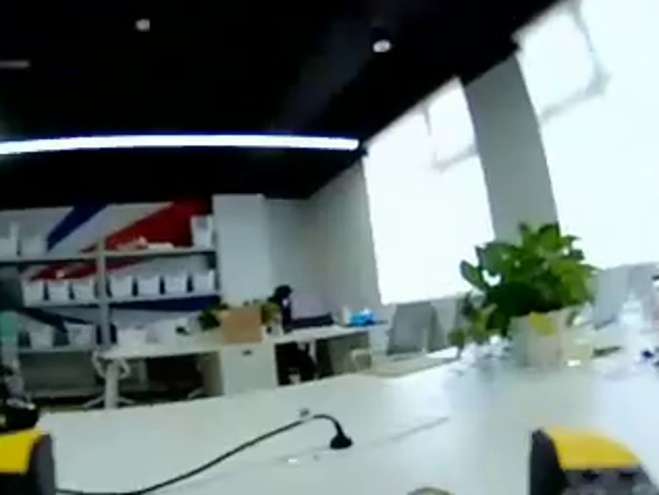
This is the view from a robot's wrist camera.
is point column 125, row 429 closer than 160 centimeters to the camera
Answer yes or no. Yes
Quick one: depth of point column 271, row 154? Report lengths in cm. Round it. Approximately 506 centimeters
Compute the norm of the vector from point column 271, row 154 to point column 626, row 315. Report lengths in cm. Round it. Approximately 433 centimeters
Need to know the nearer one: point column 88, row 333 or point column 626, row 315. Point column 626, row 315
I'm checking: point column 246, row 202 further than 1000 centimeters from the camera? Answer yes or no. No
Estimate how far point column 129, row 304 lies from point column 88, row 333 in the physical scene. Report lengths in cm. Round it. Approximately 60 centimeters
How far from point column 125, row 429 is point column 308, row 59? Report lengths in cm. Round it. Approximately 308 centimeters
